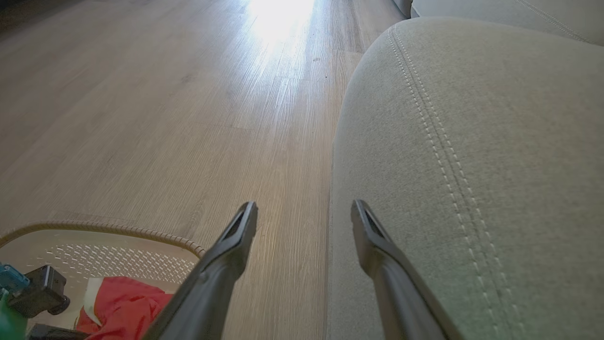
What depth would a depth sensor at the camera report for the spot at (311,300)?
Somewhere near 15.4 inches.
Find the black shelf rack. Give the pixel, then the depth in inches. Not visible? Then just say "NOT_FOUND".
NOT_FOUND
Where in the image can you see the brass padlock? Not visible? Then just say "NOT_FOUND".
NOT_FOUND
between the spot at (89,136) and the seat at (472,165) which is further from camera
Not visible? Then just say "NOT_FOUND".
The spot at (89,136) is further away.
